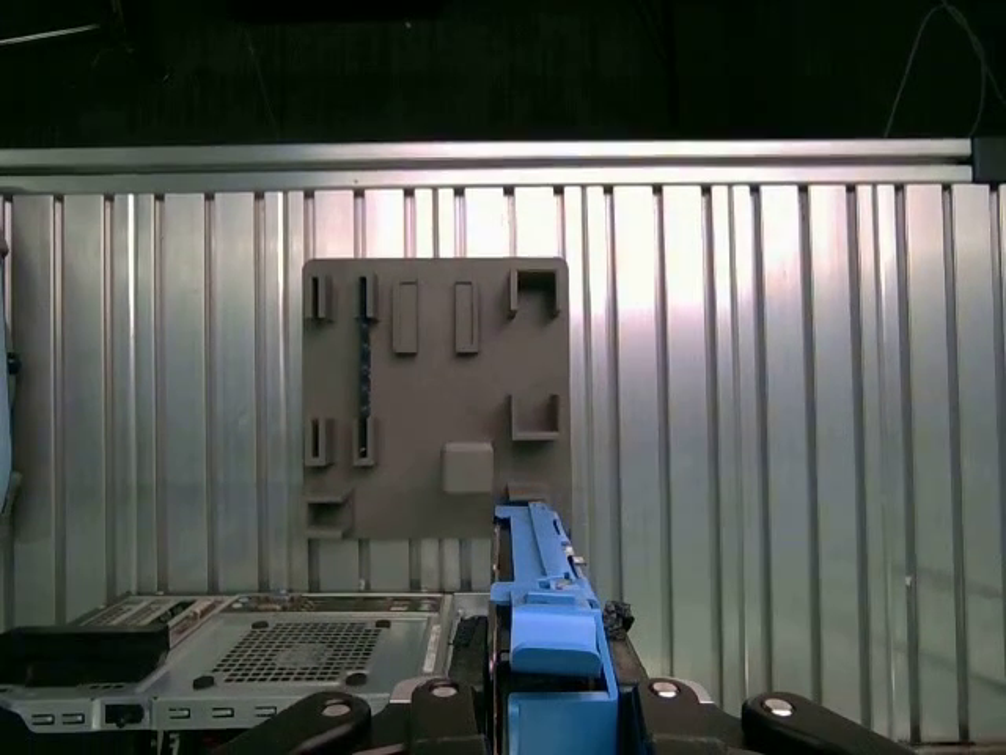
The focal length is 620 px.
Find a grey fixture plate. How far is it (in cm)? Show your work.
Pixel: (433, 395)
Edges: (433, 258), (438, 536)
Size in pixels = sqrt((438 - 433)^2 + (536 - 258)^2) = 278 px
Actual size ≈ 21.5 cm
Depth = focal length * actual size / size in pixels = 620 * 21.5 / 278 = 47.9 cm
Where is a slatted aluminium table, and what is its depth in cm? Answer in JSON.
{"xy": [786, 395], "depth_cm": 49.5}
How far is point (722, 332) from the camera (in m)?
0.495
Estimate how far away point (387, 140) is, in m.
1.297
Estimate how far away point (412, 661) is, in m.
0.356
